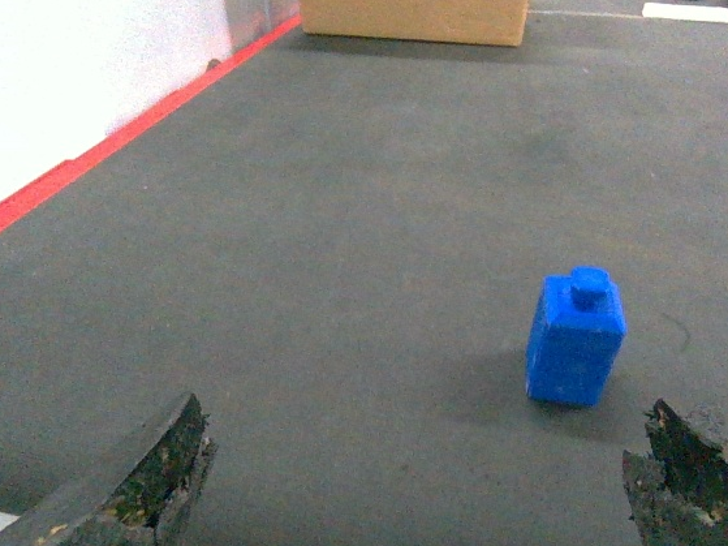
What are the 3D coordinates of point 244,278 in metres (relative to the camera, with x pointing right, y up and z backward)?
(-0.104, -0.005, -0.464)

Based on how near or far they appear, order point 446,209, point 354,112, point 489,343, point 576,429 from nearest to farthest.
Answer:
point 576,429, point 489,343, point 446,209, point 354,112

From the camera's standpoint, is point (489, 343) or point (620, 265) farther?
point (620, 265)

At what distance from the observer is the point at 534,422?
0.330 metres

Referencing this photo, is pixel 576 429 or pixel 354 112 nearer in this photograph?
pixel 576 429

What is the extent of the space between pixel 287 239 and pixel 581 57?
0.785 meters

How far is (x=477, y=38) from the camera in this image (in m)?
1.070

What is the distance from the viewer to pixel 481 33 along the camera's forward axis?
1061 mm

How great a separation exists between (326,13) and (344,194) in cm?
70.4

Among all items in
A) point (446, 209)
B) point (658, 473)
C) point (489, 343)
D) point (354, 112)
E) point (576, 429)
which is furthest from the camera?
point (354, 112)

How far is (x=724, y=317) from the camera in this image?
1.317ft

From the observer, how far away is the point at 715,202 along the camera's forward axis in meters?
0.554

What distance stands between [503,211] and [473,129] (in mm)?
226

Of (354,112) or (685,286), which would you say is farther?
(354,112)

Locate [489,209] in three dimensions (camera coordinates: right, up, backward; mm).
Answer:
(131, 66, -550)

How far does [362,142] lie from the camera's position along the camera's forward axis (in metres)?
0.697

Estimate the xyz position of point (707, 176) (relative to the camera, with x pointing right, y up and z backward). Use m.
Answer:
(0.402, 0.113, -0.604)

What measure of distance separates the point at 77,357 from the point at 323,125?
18.47 inches

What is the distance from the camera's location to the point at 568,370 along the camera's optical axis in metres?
0.320

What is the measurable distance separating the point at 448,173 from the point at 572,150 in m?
0.176

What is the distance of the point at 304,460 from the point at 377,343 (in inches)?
4.22

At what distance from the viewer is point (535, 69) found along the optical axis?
94.9 centimetres

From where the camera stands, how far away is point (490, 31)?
105.7cm
